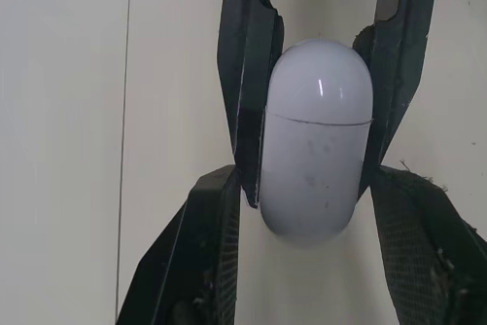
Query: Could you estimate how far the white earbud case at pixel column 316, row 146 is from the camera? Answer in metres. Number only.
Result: 0.078
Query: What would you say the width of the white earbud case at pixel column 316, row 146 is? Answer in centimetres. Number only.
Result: 2.3
